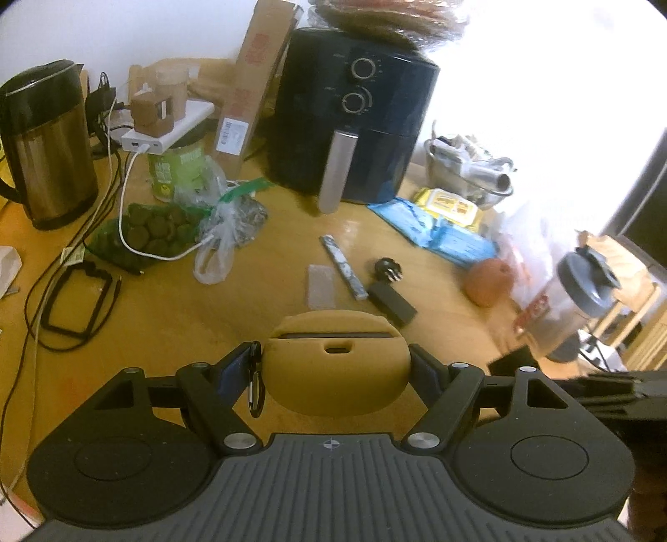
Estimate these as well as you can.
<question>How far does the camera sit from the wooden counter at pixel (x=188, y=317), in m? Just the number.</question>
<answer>0.329</answer>
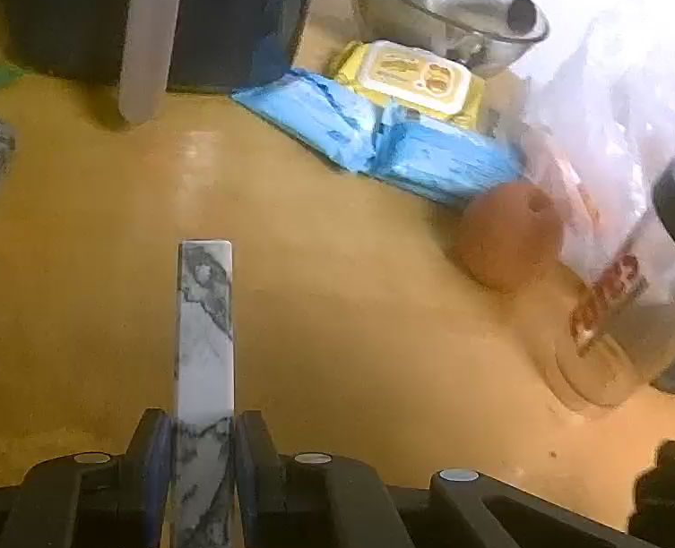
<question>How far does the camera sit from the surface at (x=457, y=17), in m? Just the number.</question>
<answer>0.542</answer>
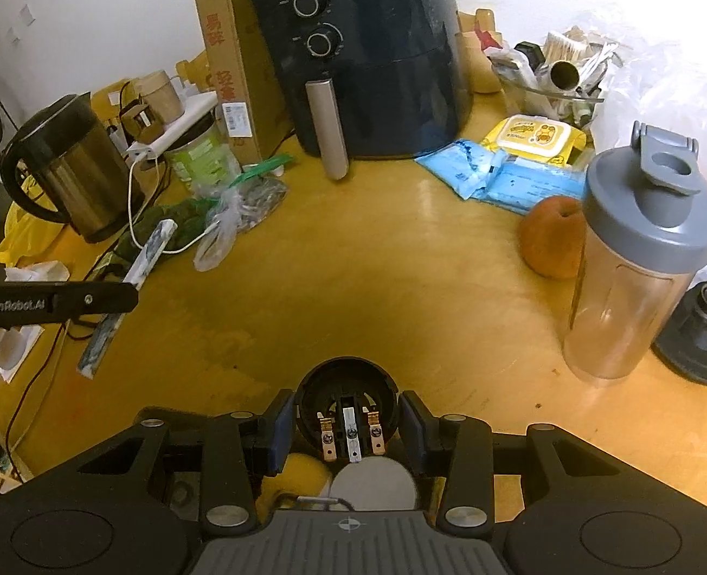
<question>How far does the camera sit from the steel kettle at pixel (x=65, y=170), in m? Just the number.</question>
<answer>0.542</answer>
